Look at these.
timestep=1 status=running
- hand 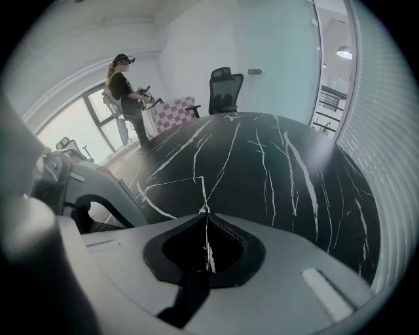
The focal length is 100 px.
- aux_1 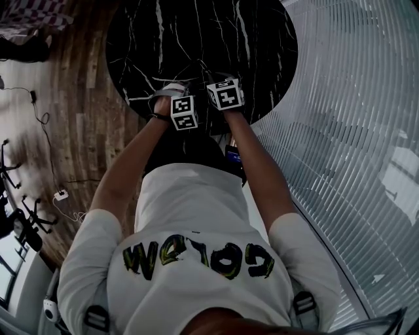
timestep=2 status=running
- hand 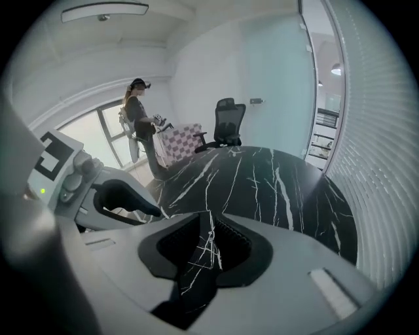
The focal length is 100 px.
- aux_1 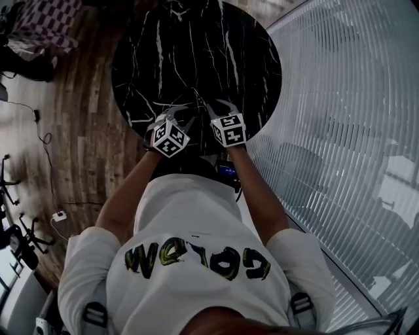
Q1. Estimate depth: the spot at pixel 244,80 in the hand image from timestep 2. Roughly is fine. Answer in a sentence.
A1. Along the camera's viewing axis, the spot at pixel 244,80 in the hand image from timestep 2 is 120 cm out.

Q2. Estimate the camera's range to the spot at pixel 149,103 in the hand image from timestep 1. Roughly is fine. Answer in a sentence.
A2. The distance from the camera to the spot at pixel 149,103 in the hand image from timestep 1 is 116 cm.

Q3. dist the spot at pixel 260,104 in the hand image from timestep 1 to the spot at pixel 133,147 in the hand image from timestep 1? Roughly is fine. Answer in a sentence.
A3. A string stretched from the spot at pixel 260,104 in the hand image from timestep 1 to the spot at pixel 133,147 in the hand image from timestep 1 would measure 298 cm.

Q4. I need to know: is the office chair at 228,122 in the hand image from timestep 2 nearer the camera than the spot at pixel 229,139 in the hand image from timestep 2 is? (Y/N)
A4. N

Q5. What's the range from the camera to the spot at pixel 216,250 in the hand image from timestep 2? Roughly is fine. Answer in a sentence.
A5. The camera is separated from the spot at pixel 216,250 in the hand image from timestep 2 by 18 cm.

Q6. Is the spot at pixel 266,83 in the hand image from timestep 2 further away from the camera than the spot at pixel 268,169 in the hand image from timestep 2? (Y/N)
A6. Y

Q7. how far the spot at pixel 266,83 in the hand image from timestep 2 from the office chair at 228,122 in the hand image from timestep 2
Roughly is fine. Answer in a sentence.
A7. A straight line from the spot at pixel 266,83 in the hand image from timestep 2 to the office chair at 228,122 in the hand image from timestep 2 would be 82 cm long.

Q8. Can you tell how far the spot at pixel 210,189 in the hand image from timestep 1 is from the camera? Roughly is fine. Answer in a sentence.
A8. The scene depth at the spot at pixel 210,189 in the hand image from timestep 1 is 18 cm.

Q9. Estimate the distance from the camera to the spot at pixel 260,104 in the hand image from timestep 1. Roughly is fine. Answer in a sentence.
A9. The spot at pixel 260,104 in the hand image from timestep 1 appears at a camera distance of 122 cm.

